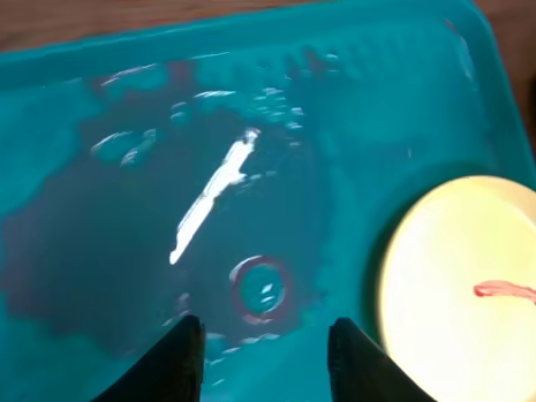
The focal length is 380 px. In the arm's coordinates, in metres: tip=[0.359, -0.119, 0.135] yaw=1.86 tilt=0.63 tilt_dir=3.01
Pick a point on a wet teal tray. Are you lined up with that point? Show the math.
Wet teal tray: at (13, 167)
Going straight down, the gripper lands at: (199, 280)
Error right in the image ≈ -0.105 m
Error up in the image ≈ 0.062 m
Image right, in the arm's axes = (cos(yaw), sin(yaw)) = (cos(1.86), sin(1.86)) = (-0.285, 0.958)
Image up, in the arm's axes = (-sin(yaw), cos(yaw)) = (-0.958, -0.285)
Move = error right × image right + error up × image up = -0.105 × (-0.285, 0.958) + 0.062 × (-0.958, -0.285) = (-0.029, -0.118) m
Goal = tip + move = (0.359, -0.119) + (-0.029, -0.118) = (0.330, -0.237) m
Length of the move = √((-0.029)² + (-0.118)²) = 0.122 m
Lined up (within 0.02 m)? 0.122 ≥ 0.02, so no
